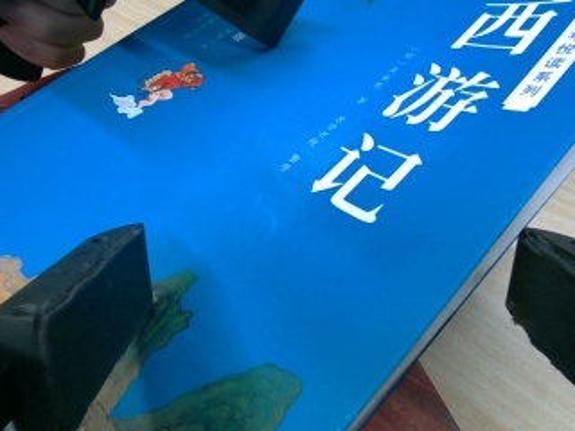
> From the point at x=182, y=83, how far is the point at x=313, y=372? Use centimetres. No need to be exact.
Around 11 cm.
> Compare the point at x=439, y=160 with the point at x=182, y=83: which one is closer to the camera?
The point at x=439, y=160.
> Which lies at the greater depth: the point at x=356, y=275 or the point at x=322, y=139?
The point at x=322, y=139.
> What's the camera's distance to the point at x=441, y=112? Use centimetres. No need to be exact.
Around 10 cm.
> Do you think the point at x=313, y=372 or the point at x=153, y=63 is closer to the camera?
The point at x=313, y=372.
